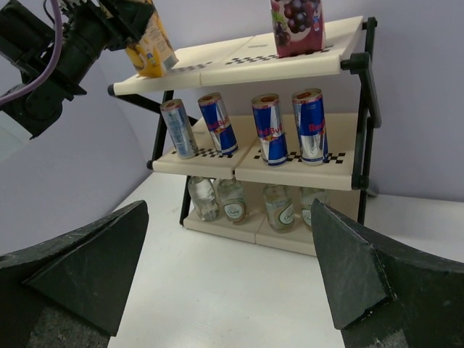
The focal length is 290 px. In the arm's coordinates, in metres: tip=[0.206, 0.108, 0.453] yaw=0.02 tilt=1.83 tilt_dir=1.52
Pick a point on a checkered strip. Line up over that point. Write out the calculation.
Checkered strip: at (286, 156)
Where the gripper would land: below the image
Offset right in the image: about 0.043 m
Offset up in the image: about 0.367 m
Image right, in the arm's axes = (cos(yaw), sin(yaw)) = (cos(0.02), sin(0.02)) = (1.000, 0.020)
Image up, in the arm's axes = (-sin(yaw), cos(yaw)) = (-0.020, 1.000)
Move = offset right * image right + offset up * image up = 0.043 * (1.000, 0.020) + 0.367 * (-0.020, 1.000) = (0.036, 0.368) m
Target = tip + move = (0.206, 0.108) + (0.036, 0.368) = (0.242, 0.476) m
Distance to move = sqrt(0.036^2 + 0.368^2) = 0.370 m
Lined up before moving (within 0.02 m)? 0.370 >= 0.02, so no
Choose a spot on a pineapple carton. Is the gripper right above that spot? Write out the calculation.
Pineapple carton: at (150, 45)
Where the gripper would land: below the image
Offset right in the image: about -0.147 m
Offset up in the image: about 0.419 m
Image right, in the arm's axes = (cos(yaw), sin(yaw)) = (cos(0.02), sin(0.02)) = (1.000, 0.020)
Image up, in the arm's axes = (-sin(yaw), cos(yaw)) = (-0.020, 1.000)
Move = offset right * image right + offset up * image up = -0.147 * (1.000, 0.020) + 0.419 * (-0.020, 1.000) = (-0.155, 0.416) m
Target = tip + move = (0.206, 0.108) + (-0.155, 0.416) = (0.051, 0.524) m
Distance to move = sqrt((-0.155)^2 + 0.416^2) = 0.444 m
Lined up (within 0.02 m)? 0.444 >= 0.02, so no
